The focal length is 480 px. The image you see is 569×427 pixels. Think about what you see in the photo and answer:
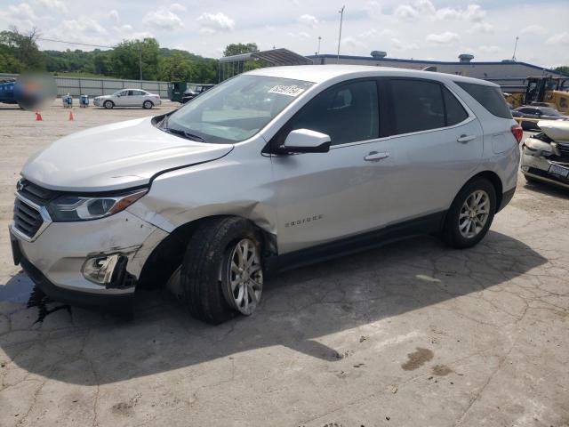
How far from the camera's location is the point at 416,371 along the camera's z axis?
3.01m

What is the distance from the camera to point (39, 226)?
292 cm

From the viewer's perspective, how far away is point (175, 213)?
3.01 meters

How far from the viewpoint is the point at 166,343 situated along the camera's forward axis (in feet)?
10.3

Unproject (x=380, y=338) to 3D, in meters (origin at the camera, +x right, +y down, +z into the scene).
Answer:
(0.67, 0.88, 3.36)

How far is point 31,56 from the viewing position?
556 inches

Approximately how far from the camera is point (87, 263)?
2.86m

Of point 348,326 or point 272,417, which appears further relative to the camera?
point 348,326

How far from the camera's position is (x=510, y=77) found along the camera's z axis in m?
58.6

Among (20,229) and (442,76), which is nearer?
(20,229)

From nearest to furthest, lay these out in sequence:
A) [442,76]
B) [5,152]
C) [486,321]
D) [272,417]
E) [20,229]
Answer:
[272,417], [20,229], [486,321], [442,76], [5,152]

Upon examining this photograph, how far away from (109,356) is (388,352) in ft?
5.88

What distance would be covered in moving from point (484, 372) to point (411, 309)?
0.86m

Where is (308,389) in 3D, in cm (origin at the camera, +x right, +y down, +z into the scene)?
(14, 102, 277)

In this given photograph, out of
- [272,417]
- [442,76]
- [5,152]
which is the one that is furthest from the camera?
[5,152]

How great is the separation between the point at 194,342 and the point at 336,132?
6.27 feet

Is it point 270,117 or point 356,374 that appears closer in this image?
point 356,374

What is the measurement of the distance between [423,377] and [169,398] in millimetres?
1523

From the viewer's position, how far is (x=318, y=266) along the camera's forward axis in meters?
4.55

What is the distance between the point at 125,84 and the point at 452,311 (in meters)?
44.9

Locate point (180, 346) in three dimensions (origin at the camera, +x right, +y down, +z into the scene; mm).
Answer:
(-681, 867, 3119)

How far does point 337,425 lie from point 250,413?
0.46 meters

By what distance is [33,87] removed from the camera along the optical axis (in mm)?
11570
